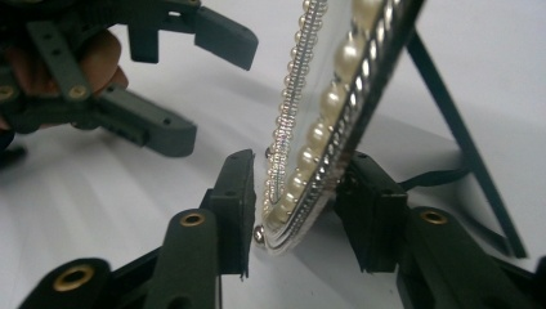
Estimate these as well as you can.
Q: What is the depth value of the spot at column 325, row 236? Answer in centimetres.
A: 14.5 cm
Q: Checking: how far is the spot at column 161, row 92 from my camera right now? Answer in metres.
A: 0.268 m
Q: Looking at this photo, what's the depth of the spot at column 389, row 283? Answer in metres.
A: 0.125 m
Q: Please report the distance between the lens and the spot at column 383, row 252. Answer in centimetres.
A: 7.4 cm
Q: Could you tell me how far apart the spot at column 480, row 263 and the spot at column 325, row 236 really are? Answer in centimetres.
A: 9.6 cm
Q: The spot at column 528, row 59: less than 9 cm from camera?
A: No
